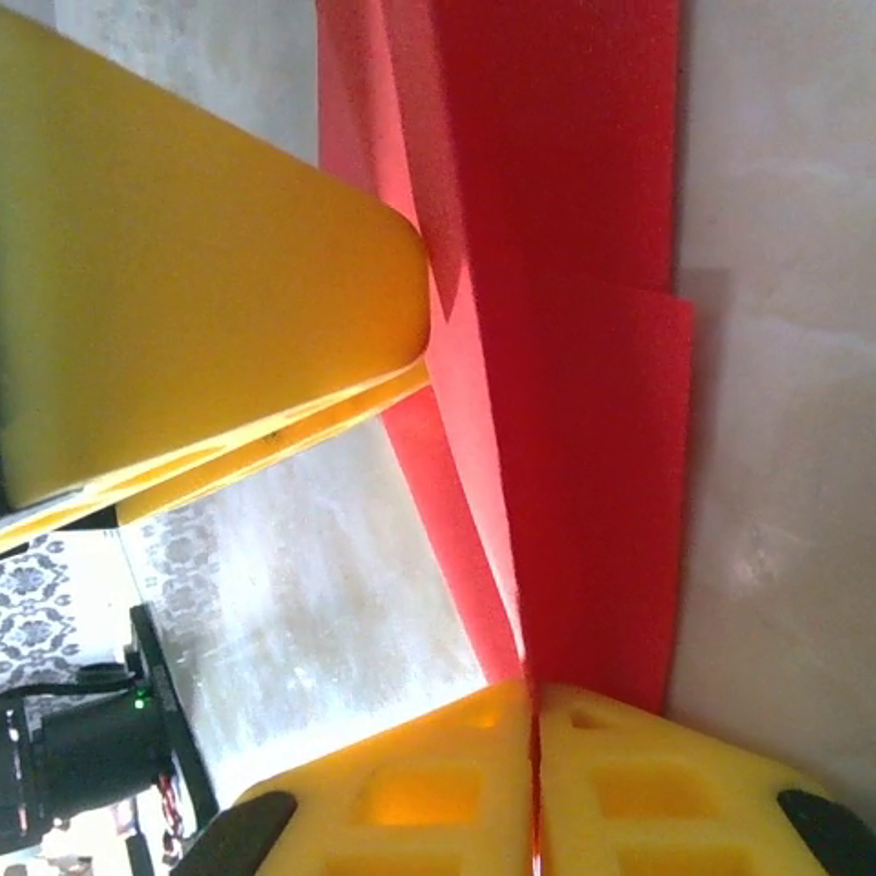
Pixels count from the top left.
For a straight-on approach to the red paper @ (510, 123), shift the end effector 0.4 centimeters to the left and 7.0 centimeters up.
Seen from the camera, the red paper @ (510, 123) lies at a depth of 7.5 centimeters.
